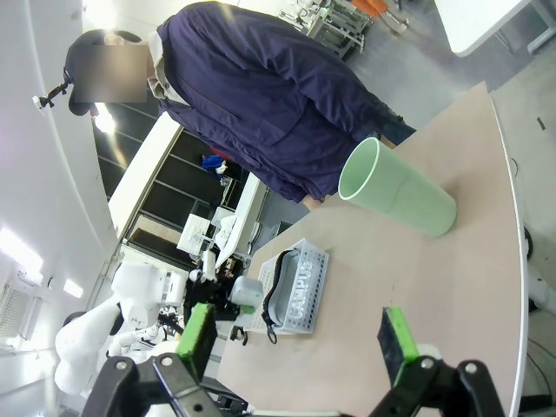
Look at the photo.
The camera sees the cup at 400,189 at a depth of 0.361 m.
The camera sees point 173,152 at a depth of 5.502 m.
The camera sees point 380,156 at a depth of 0.349 m.
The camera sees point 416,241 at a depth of 0.462 m.
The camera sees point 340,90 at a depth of 0.634 m.
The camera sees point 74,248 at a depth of 3.580 m.
